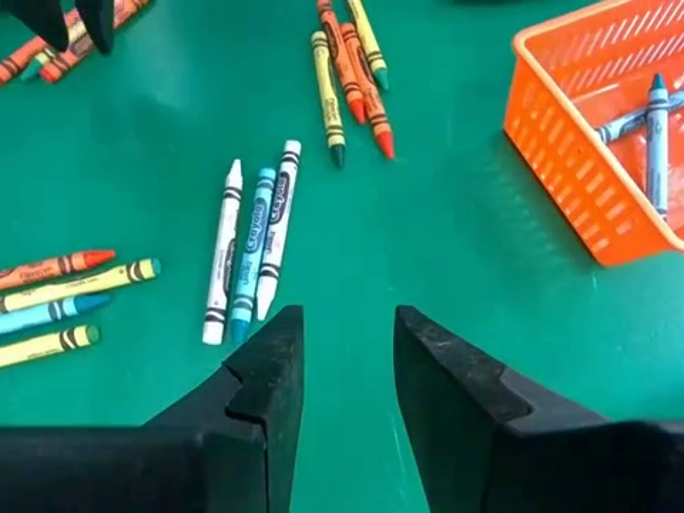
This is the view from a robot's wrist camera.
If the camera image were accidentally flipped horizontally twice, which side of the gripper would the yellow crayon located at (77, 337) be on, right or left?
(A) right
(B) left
B
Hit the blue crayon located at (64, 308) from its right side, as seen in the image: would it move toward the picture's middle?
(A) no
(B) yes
A
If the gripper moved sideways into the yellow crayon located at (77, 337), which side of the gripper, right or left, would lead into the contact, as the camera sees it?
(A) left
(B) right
A
